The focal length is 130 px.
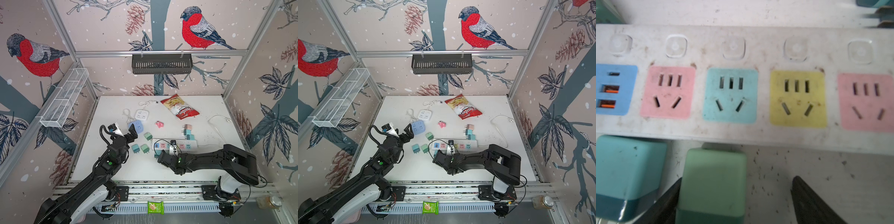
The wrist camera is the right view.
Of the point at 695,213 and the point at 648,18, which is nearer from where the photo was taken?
the point at 695,213

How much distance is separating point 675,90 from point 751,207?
9.6cm

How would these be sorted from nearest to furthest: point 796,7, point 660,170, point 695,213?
1. point 695,213
2. point 660,170
3. point 796,7

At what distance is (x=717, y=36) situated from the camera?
3.48 inches

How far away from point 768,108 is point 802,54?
0.04 metres

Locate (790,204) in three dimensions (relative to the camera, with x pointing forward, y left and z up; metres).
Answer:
(0.098, -0.034, -0.065)

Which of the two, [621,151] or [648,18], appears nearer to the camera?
[621,151]

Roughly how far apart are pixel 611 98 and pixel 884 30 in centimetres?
18.8

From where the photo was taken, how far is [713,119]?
0.08 m

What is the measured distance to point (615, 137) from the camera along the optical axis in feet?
0.27

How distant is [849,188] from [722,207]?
9.6 centimetres

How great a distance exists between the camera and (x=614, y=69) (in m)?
0.09

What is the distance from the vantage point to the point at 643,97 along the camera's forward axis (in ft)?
0.27

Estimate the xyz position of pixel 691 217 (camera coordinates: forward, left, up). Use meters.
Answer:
(0.072, 0.031, -0.056)

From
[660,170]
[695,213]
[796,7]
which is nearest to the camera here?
[695,213]

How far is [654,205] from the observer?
66 millimetres

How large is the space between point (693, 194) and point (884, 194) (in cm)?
13.6

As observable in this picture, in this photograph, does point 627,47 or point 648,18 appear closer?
point 627,47

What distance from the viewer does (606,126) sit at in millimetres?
79

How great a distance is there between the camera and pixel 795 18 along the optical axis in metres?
0.12

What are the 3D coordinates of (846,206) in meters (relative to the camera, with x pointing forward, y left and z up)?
(0.098, -0.074, -0.065)

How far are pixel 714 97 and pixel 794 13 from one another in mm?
116

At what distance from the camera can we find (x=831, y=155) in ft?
0.34
